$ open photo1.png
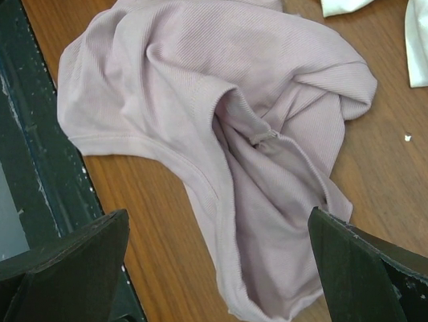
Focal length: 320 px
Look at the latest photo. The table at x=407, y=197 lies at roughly 0.233 m from the camera.
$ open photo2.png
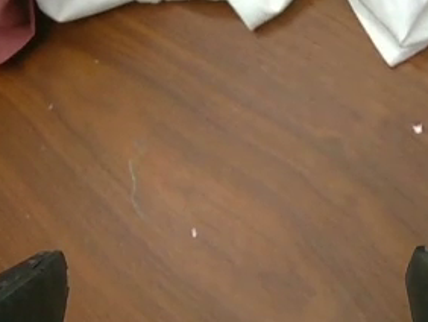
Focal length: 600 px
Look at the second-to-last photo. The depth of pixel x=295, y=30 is 0.237 m.
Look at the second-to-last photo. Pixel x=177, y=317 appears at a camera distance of 0.299 m.
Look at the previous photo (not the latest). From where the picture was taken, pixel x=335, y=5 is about 0.250 m away.
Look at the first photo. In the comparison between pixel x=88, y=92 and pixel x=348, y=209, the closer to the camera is pixel x=348, y=209.
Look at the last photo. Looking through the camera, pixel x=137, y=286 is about 0.364 m away.
